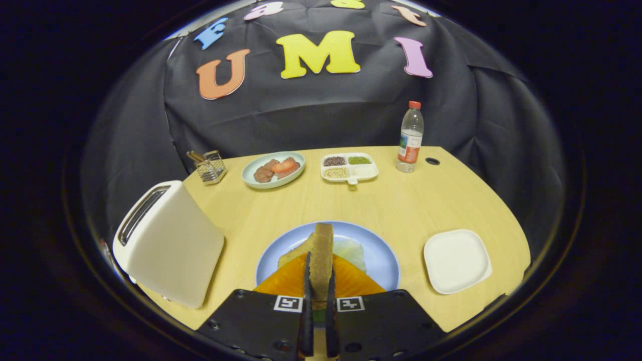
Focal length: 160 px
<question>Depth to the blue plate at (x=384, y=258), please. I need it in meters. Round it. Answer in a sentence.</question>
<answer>The range from the camera to the blue plate at (x=384, y=258) is 0.20 m.</answer>
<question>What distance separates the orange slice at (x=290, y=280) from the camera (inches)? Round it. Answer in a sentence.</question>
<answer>From the viewpoint of this photo, the orange slice at (x=290, y=280) is 3 in away.</answer>
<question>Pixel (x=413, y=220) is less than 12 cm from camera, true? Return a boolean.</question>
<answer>false</answer>
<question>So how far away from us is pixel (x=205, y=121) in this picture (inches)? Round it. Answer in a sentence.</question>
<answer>Pixel (x=205, y=121) is at a depth of 24 in.</answer>
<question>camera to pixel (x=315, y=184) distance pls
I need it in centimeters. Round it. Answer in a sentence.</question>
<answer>Pixel (x=315, y=184) is at a depth of 43 cm.</answer>
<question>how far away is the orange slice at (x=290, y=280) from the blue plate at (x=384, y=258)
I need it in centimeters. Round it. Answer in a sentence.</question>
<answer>A string stretched from the blue plate at (x=384, y=258) to the orange slice at (x=290, y=280) would measure 17 cm.</answer>
